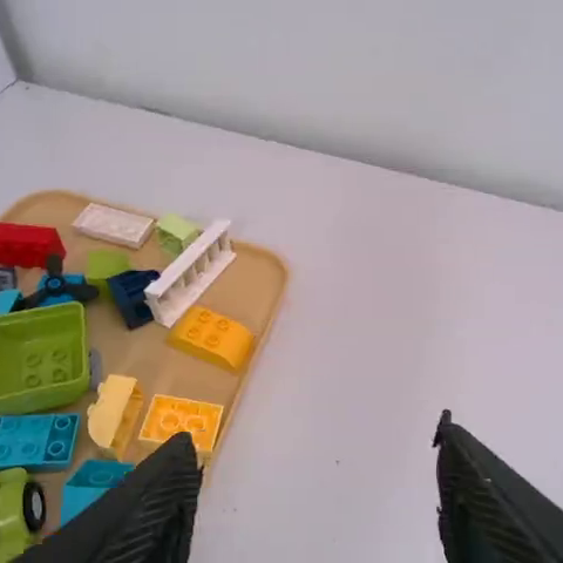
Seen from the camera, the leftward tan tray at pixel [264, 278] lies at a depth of 16.2 in.
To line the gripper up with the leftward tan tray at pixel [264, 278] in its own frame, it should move 1.8 in left and 4.0 in down.
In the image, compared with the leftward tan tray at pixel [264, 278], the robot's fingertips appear lower.
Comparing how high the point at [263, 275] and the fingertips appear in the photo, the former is higher.
